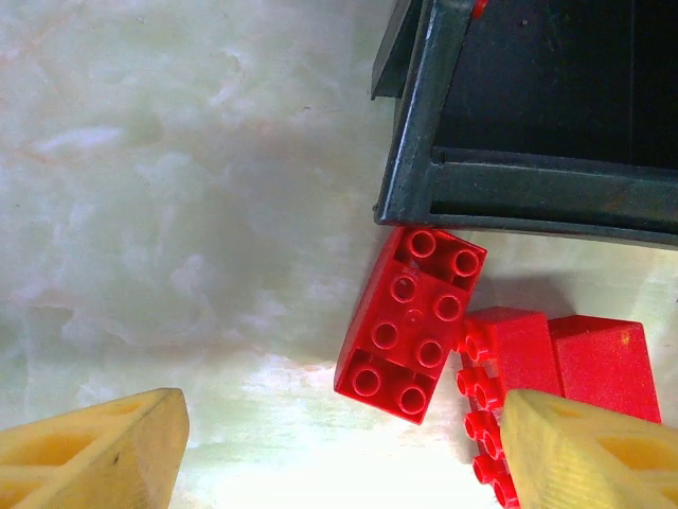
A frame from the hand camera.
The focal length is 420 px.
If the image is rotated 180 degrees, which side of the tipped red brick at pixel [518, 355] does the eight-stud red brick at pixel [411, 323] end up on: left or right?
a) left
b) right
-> b
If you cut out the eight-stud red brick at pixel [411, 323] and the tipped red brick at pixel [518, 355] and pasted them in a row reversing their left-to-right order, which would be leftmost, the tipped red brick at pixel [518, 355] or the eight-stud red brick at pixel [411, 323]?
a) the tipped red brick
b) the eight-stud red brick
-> a
